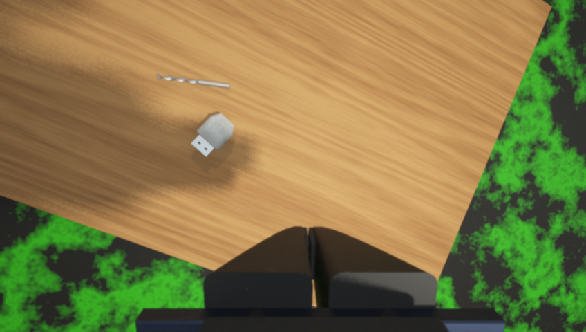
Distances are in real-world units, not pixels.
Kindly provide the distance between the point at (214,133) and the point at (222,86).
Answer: 36 mm
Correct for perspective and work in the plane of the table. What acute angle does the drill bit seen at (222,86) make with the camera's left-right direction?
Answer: 6 deg
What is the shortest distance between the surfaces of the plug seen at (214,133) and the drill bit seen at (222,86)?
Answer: 19 mm
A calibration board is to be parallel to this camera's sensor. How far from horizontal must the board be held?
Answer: 11 deg
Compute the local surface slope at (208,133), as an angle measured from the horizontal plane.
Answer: 0 deg
